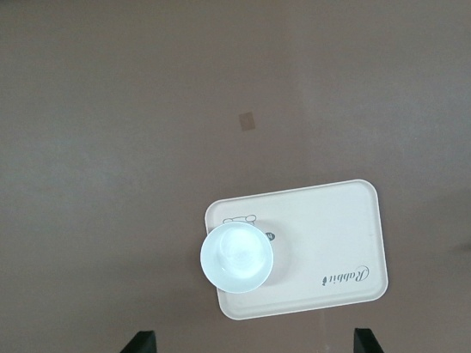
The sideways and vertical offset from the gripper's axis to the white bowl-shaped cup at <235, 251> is 6cm to the left and 5cm down.
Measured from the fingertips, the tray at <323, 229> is 44cm away.
